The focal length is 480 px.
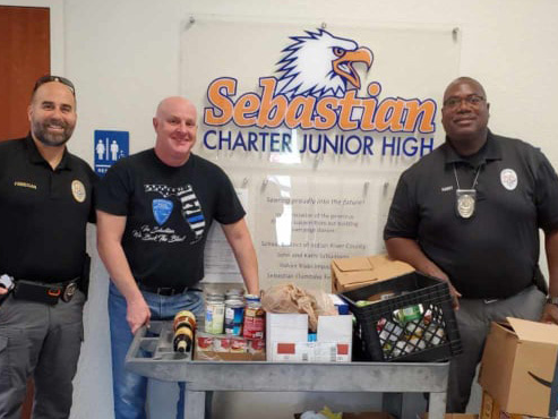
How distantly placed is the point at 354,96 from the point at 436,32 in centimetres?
50

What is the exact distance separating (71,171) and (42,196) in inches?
6.6

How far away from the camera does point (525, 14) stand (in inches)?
92.8

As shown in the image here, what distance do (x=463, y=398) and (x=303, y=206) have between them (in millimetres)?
1131

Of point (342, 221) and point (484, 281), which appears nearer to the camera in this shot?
point (484, 281)

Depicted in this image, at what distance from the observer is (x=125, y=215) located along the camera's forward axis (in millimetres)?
2030

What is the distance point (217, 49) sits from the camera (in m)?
2.32

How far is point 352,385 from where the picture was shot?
60.2 inches

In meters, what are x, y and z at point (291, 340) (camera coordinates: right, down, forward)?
(0.04, 0.42, 1.52)

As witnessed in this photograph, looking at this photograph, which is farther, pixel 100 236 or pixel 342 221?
pixel 342 221

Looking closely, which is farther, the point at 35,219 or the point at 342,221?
the point at 342,221

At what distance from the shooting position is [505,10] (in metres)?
2.35

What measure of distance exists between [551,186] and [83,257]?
202cm

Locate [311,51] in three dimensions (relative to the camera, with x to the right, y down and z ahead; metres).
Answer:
(0.16, -0.77, 2.34)

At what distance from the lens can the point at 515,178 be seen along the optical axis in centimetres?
204

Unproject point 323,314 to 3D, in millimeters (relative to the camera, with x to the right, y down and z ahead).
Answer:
(142, 337, 1542)

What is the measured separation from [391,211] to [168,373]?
125cm

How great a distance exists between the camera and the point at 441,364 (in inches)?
60.5

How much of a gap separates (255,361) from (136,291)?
2.29 ft

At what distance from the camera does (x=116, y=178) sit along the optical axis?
2045mm

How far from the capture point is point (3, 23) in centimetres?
226
